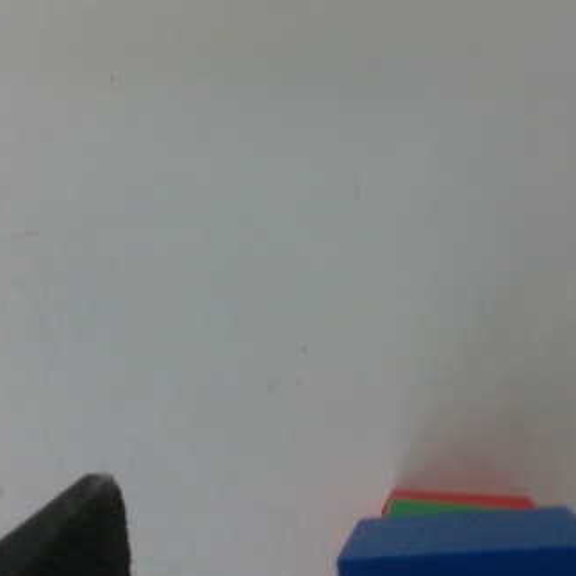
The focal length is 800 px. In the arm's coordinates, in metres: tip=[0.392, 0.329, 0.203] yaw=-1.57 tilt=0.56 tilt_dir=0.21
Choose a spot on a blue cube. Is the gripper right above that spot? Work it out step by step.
Blue cube: pixel (471, 571)
Going straight down, the gripper lands at: (404, 508)
Gap right in the picture ≈ 0.018 m
Gap up in the picture ≈ -0.009 m
Picture right, in the arm's axes = (cos(yaw), sin(yaw)) = (cos(-1.57), sin(-1.57)) = (0.001, -1.000)
Picture up, in the arm's axes = (-sin(yaw), cos(yaw)) = (1.000, 0.001)
Move = gap right × picture right + gap up × picture up = 0.018 × (0.001, -1.000) + (-0.009) × (1.000, 0.001) = (-0.009, -0.018) m
New position = tip + move = (0.392, 0.329) + (-0.009, -0.018) = (0.383, 0.311) m
Distance to move = √((-0.009)² + (-0.018)²) = 0.02012 m
Lined up (within 0.02 m)? 0.02012 ≥ 0.02, so no
